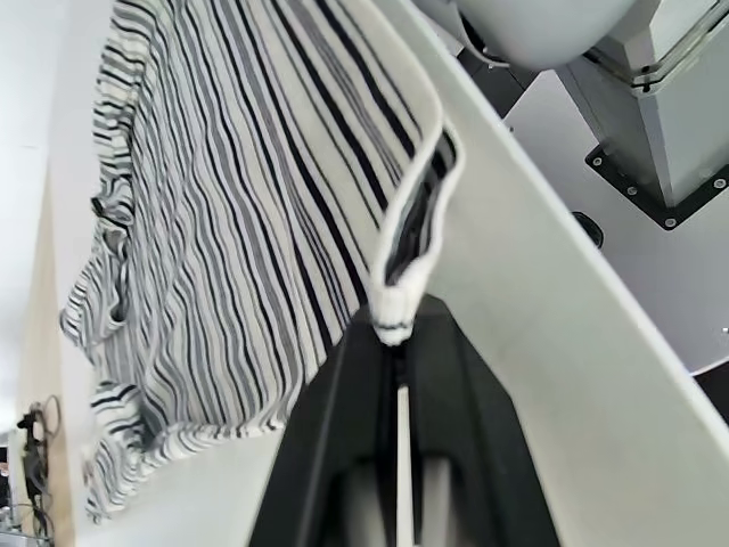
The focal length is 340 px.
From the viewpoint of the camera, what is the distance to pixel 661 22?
0.172m

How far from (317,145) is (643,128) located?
0.276 meters

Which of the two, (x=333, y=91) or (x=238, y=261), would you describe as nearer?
(x=333, y=91)

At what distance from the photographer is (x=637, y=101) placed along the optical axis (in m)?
0.227

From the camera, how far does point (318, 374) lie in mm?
63

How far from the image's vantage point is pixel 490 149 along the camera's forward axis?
0.286 ft

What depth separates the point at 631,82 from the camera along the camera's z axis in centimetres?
21.3

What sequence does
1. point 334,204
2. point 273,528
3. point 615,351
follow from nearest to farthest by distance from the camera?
point 273,528 → point 615,351 → point 334,204

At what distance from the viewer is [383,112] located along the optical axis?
0.099 m

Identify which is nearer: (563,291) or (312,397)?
(312,397)

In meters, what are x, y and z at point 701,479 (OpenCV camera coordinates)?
(0.072, 0.042, 0.075)

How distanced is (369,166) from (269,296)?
2.95 inches

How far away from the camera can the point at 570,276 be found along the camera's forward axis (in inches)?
3.44

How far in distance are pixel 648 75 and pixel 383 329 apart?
0.832 feet

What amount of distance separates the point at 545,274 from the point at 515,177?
1.03 inches

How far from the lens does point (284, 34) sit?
12.8 cm

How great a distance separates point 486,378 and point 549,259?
0.044m

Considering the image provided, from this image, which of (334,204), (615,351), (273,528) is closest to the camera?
(273,528)

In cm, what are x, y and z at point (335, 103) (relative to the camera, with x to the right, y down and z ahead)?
(-1.4, -6.1, 11.2)

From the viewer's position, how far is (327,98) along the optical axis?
0.115 m

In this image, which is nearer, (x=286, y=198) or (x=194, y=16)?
(x=286, y=198)

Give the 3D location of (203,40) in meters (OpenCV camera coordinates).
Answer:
(-0.090, -0.129, 0.176)

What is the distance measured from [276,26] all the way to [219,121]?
0.057 m
